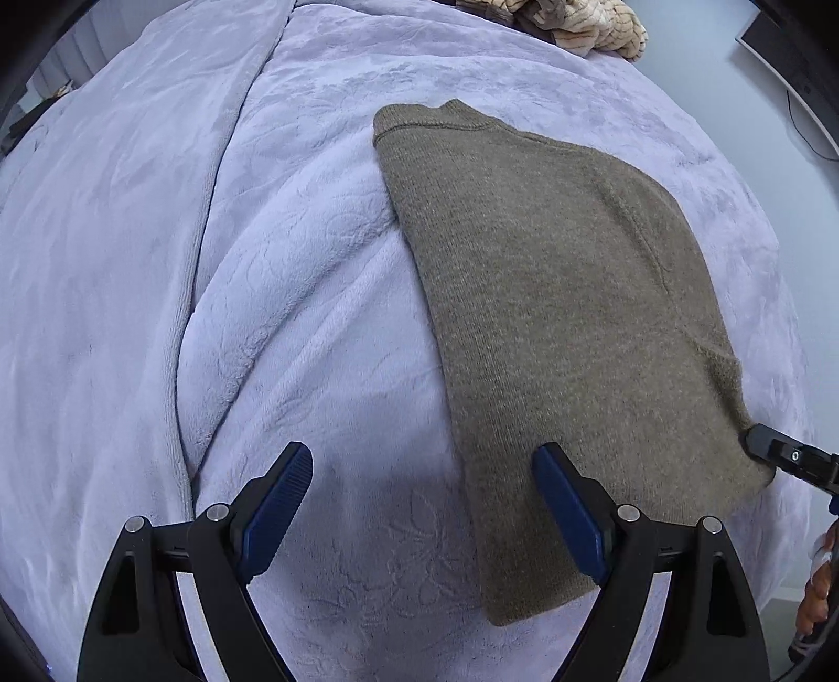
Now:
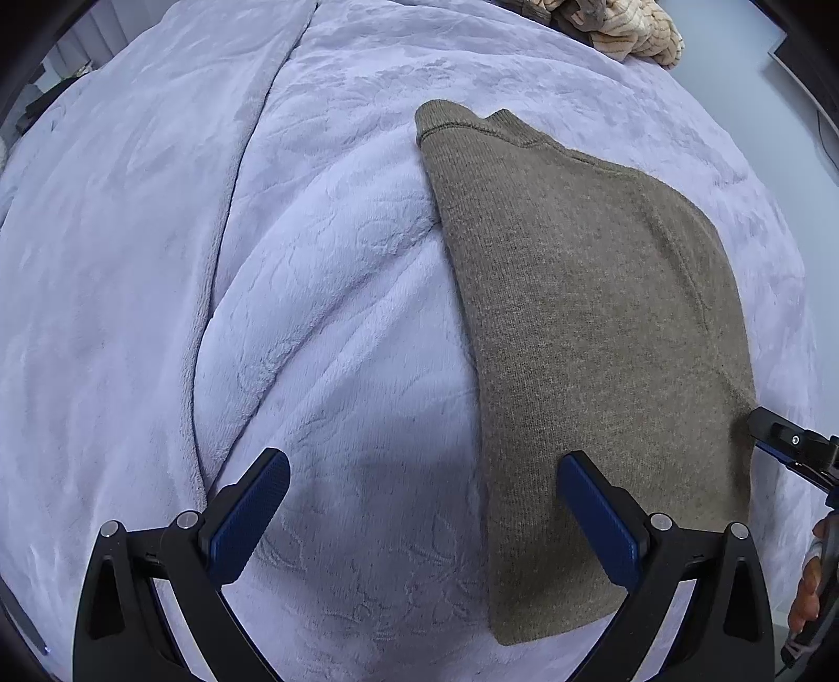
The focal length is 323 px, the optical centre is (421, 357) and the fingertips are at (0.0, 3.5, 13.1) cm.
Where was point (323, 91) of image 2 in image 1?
[294, 100]
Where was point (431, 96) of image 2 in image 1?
[391, 100]
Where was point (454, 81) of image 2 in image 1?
[417, 83]
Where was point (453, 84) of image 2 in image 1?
[415, 86]
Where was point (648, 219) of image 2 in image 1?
[600, 190]
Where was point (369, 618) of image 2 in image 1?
[355, 601]
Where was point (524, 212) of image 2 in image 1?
[466, 191]
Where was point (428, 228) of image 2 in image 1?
[393, 219]
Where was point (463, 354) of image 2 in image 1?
[430, 331]
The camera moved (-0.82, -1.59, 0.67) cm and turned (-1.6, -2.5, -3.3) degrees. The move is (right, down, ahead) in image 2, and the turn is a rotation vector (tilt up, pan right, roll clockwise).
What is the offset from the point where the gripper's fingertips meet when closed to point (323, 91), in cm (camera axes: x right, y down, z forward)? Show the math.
Match in image 1: (294, 100)
Lens distortion: too large to triangulate
Depth ≈ 18.4 cm
Right of the camera ≈ -7.8 cm
Down from the camera ≈ -21.3 cm
From the fingertips = (right, down, depth) - fingertips = (-7.8, -21.3, 18.4) - (0.0, 3.5, 13.1) = (-7.8, -24.8, 5.3) cm
If I closed now, would that point be between the fingertips? no
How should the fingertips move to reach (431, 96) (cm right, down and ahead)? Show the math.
Match in image 1: (391, 100)
Lens distortion: too large to triangulate
Depth ≈ 18.8 cm
Right of the camera ≈ 0.8 cm
Down from the camera ≈ -19.9 cm
From the fingertips = (right, down, depth) - fingertips = (0.8, -19.9, 18.8) - (0.0, 3.5, 13.1) = (0.8, -23.4, 5.7) cm
If I closed now, would that point be between the fingertips? no
